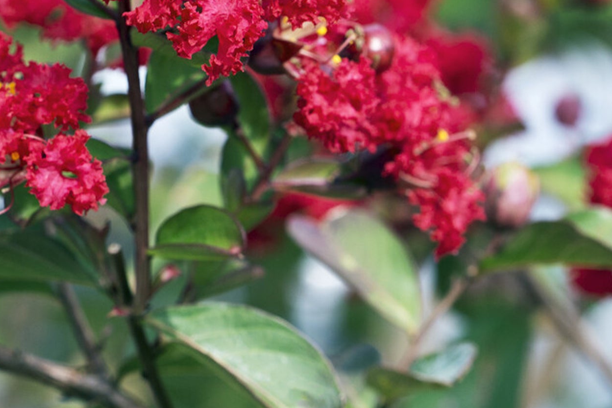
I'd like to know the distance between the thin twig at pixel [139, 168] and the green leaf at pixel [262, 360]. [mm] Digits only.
36
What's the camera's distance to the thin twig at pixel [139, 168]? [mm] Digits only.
280
